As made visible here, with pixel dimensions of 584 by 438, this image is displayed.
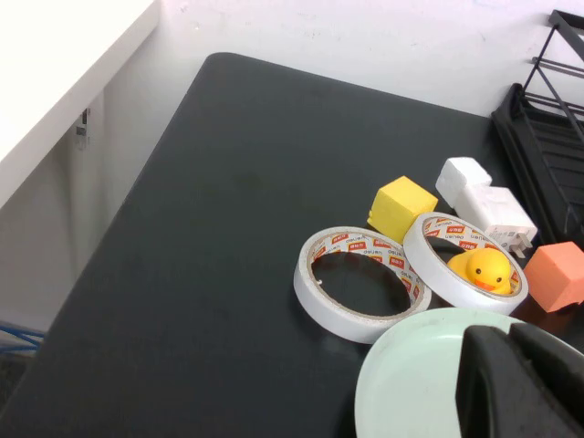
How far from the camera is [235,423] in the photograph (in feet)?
0.992

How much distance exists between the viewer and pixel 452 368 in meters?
0.363

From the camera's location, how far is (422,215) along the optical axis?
43.7cm

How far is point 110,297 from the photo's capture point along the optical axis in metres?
0.352

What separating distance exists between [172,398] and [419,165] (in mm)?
354

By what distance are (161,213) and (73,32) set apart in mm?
294

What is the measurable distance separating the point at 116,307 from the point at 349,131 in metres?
0.329

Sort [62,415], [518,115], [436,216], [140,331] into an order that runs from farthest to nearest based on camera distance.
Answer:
[518,115], [436,216], [140,331], [62,415]

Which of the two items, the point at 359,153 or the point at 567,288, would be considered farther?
the point at 359,153

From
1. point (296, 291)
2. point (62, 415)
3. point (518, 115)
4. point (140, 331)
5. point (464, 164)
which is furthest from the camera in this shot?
point (518, 115)

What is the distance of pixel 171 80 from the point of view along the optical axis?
71.7 cm

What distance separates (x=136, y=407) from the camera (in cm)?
29.7

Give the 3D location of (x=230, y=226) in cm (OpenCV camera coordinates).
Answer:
(-4.5, 0.0, 42.8)

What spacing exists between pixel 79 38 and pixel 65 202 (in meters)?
0.312

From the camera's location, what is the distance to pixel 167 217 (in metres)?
0.421

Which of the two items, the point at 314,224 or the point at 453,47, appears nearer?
the point at 314,224

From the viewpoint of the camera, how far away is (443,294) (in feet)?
1.303

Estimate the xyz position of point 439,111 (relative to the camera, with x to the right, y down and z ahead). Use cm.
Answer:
(17.9, -13.7, 66.0)

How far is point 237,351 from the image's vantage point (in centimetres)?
33.9

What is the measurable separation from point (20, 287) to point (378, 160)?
2.358 ft

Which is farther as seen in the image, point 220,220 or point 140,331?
point 220,220

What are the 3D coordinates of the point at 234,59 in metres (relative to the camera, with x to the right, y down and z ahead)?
(-0.064, -0.198, 0.656)

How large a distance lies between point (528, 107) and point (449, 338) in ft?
1.313
